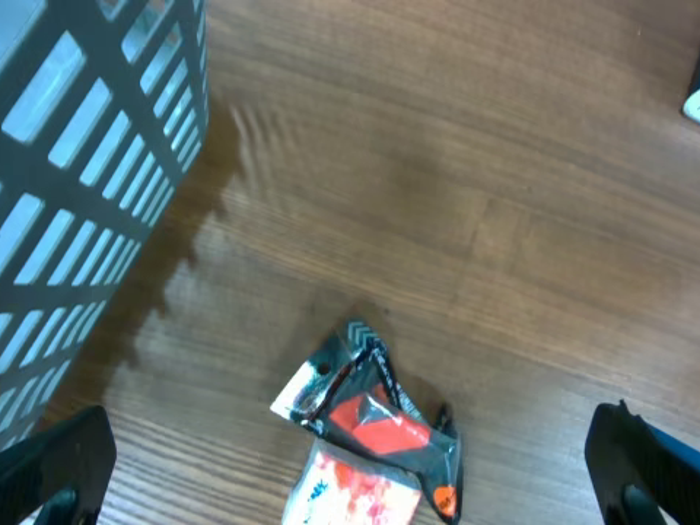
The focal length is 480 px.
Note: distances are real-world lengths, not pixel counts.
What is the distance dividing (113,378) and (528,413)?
11.19 inches

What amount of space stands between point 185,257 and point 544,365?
0.869 ft

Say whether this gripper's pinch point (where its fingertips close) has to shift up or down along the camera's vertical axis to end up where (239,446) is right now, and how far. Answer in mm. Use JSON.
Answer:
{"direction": "down", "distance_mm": 86}

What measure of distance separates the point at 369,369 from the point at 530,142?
0.210 meters

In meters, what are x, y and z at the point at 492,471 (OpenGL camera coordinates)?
(0.100, -0.147, -0.331)

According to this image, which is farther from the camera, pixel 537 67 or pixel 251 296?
pixel 537 67

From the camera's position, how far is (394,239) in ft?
1.102

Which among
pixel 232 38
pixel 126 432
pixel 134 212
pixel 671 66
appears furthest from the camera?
pixel 671 66

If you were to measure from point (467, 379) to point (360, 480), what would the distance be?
103mm

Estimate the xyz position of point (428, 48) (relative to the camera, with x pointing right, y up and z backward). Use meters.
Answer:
(0.059, 0.160, -0.353)

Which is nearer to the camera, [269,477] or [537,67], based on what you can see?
[269,477]

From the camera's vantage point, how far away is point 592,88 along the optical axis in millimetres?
371

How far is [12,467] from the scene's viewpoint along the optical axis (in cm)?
6.9

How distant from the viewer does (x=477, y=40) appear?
0.360m

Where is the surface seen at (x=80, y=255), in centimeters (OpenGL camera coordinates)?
(-10.6, 0.3, -18.5)

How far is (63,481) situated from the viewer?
0.080m

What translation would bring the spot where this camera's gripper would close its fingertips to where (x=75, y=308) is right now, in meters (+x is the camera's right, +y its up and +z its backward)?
(-0.124, 0.013, -0.119)

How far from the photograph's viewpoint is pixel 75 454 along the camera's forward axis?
0.273ft

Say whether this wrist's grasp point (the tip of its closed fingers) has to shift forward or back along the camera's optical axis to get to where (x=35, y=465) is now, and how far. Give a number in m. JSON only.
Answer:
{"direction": "back", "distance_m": 0.022}

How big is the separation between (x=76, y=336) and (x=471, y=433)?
25.7 centimetres

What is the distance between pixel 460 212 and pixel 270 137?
0.145 meters

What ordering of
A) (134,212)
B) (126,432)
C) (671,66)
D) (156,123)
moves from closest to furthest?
(156,123), (134,212), (126,432), (671,66)

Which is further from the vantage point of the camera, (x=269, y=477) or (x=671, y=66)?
(x=671, y=66)

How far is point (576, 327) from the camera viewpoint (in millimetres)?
350

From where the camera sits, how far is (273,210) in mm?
325

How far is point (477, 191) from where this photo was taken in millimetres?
349

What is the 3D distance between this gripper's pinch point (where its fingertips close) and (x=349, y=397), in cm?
21.4
